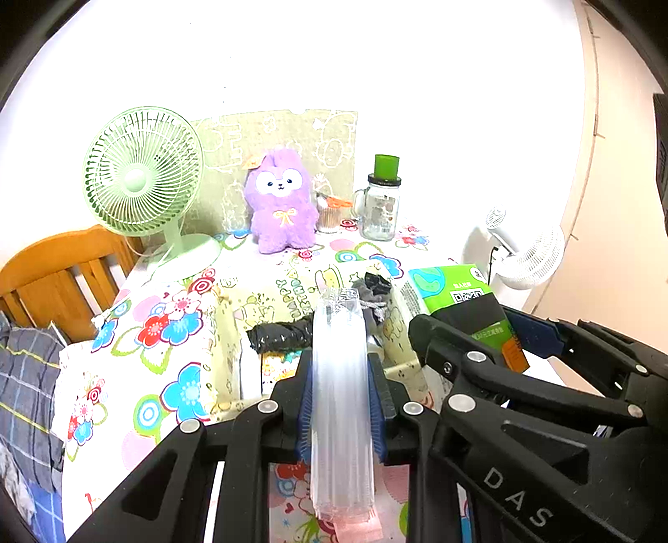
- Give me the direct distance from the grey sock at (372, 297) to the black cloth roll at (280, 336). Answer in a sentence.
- The distance separating the grey sock at (372, 297) and the black cloth roll at (280, 336) is roughly 9.9 cm.
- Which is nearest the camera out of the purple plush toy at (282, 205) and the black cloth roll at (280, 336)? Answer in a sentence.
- Between the purple plush toy at (282, 205) and the black cloth roll at (280, 336), the one more in the foreground is the black cloth roll.
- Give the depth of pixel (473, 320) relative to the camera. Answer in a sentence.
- From the viewpoint of this photo, pixel (473, 320) is 11.4 cm away.
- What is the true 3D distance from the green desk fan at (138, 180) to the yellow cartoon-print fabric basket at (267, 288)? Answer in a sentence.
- The distance separating the green desk fan at (138, 180) and the yellow cartoon-print fabric basket at (267, 288) is roughly 25.9 cm.
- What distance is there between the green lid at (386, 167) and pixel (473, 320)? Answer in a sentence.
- The estimated distance from pixel (473, 320) to the green lid at (386, 167) is 43.9 cm.
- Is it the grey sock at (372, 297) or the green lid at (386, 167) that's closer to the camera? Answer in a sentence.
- When the grey sock at (372, 297) and the green lid at (386, 167) are compared by distance to the camera, the closer is the grey sock.
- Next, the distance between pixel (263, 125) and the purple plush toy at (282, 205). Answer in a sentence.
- Taking depth into account, pixel (263, 125) and the purple plush toy at (282, 205) are 20.3 cm apart.
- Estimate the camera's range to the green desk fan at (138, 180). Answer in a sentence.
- The camera sees the green desk fan at (138, 180) at a depth of 25.8 cm.
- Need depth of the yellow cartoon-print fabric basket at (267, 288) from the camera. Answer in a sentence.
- In camera coordinates, the yellow cartoon-print fabric basket at (267, 288) has a depth of 27.5 cm.
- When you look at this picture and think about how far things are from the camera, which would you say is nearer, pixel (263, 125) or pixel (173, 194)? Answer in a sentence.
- Of the two, pixel (263, 125) and pixel (173, 194), the one nearest the camera is pixel (173, 194).
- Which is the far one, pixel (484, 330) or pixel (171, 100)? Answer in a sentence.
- As for pixel (484, 330) and pixel (171, 100), the farther away is pixel (171, 100).
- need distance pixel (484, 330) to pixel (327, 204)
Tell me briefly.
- Straight-line distance, pixel (484, 330) to pixel (327, 204): 45.8 cm.
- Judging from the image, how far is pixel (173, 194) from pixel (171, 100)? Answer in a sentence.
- A straight line from pixel (173, 194) to pixel (171, 100) would be 28.0 cm long.
